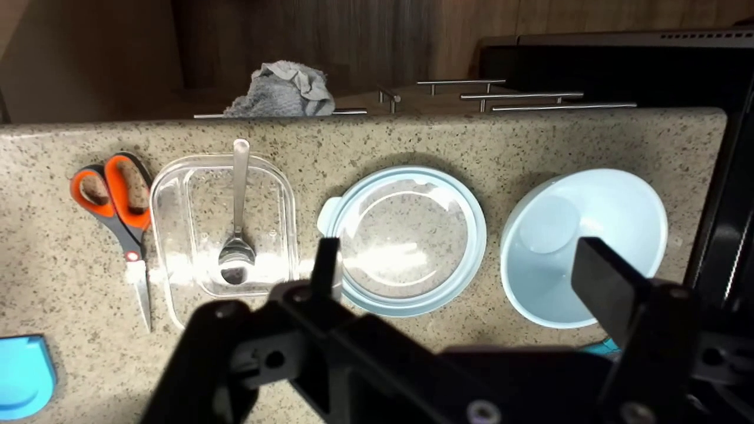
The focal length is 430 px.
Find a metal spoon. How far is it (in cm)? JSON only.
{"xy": [239, 195], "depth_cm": 41.7}
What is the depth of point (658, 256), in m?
0.467
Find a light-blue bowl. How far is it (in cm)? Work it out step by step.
Pixel: (619, 200)
Opposite edges: (509, 300), (651, 186)
Apparent span = sqrt((651 - 509)^2 + (300 - 186)^2) = 182 px
True span ≈ 18.2 cm
Distance = focal length * true span / apparent span = 430 * 18.2 / 182 = 43.0 cm
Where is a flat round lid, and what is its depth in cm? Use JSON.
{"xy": [480, 232], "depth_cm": 50.3}
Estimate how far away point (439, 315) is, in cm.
55.3
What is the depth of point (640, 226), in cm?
47.2
